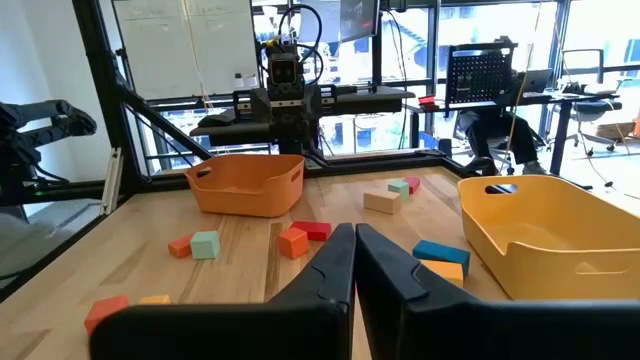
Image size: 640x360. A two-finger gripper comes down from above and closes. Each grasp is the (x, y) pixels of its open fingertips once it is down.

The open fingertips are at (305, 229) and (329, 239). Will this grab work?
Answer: No

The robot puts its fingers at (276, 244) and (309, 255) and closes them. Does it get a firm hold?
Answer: Yes

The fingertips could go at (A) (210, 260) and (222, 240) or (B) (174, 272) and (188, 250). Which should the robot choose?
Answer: A

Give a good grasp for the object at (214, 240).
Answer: [[187, 246], [229, 252]]

